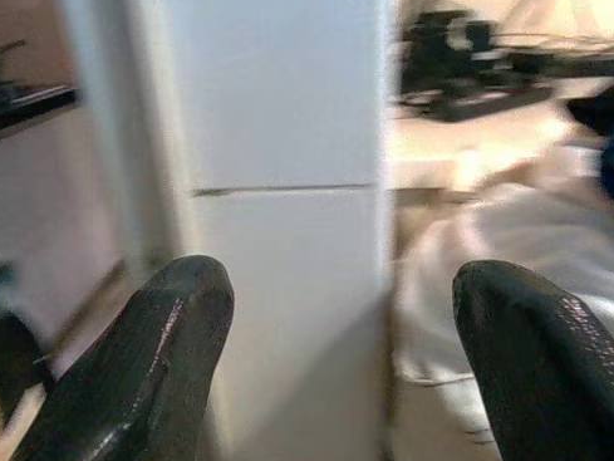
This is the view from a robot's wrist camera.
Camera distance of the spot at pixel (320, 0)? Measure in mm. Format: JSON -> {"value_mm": 282}
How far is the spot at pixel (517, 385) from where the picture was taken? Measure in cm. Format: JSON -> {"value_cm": 7.7}
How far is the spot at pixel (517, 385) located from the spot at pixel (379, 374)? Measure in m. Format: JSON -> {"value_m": 0.328}
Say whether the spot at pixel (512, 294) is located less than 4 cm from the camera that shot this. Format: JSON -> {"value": false}
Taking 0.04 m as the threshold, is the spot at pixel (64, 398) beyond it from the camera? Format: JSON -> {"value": true}
